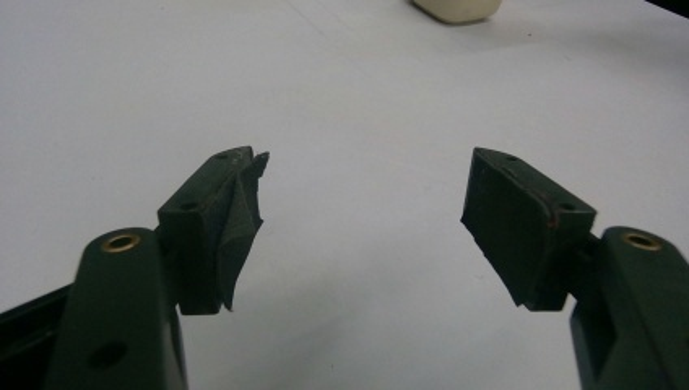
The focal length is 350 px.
From the lens, point x=394, y=241 is about 16.3 centimeters away.
The distance from the camera to point x=377, y=137 comes out to 21.1 centimeters.
Between point x=174, y=56 and point x=395, y=189, the more distant from the lens is point x=174, y=56.
Measured from the camera, the farther of point x=470, y=125 and point x=38, y=155 is point x=470, y=125.
Point x=111, y=86 and point x=470, y=125 are 22.4 centimeters apart.
Measured from the camera, point x=111, y=86 is 20.7 centimeters away.
The distance from point x=394, y=241 to point x=38, y=155 is 17.3 centimeters.
